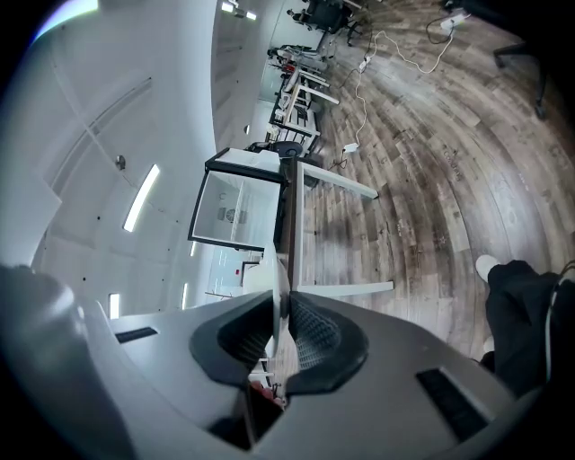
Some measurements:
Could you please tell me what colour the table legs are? The table legs are white.
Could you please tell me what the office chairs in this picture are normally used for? They are normally used for sitting on while working at a desk.
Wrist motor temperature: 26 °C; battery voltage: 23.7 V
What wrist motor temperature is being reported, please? 26 °C
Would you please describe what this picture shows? It is a sideways fisheye view of an office or workshop with a wooden-plank floor, white-legged tables, a monitor, chairs and ceiling lights, with a gripper in the foreground and part of a person in dark trousers at the edge.
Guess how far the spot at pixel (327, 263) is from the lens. 5.1 ft
